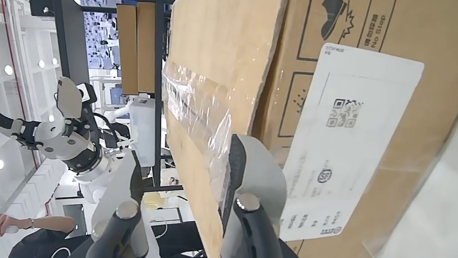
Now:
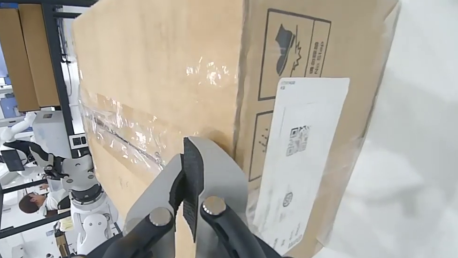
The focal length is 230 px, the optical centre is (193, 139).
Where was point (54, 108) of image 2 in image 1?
[149, 95]
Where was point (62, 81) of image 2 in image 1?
[160, 70]
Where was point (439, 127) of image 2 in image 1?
out of view
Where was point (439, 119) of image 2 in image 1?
out of view
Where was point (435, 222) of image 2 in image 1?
out of view
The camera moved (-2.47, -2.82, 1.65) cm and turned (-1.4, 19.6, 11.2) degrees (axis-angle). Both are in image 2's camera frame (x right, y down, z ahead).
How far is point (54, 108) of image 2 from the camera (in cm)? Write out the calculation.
Match in image 1: (149, 95)
Lens distortion: small
Without the rotation = (149, 95) rotated by (1.4, -19.6, -11.2) degrees = (48, 102)
Parallax in x = 48 - 54 = -6 px, too small to triangulate
Estimated depth ≈ 71.8 cm
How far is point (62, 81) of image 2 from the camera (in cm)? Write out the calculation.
Match in image 1: (160, 70)
Lens distortion: small
Without the rotation = (160, 70) rotated by (1.4, -19.6, -11.2) degrees = (56, 72)
Parallax in y = 72 - 81 = -9 px, too small to triangulate
Estimated depth ≈ 69.6 cm
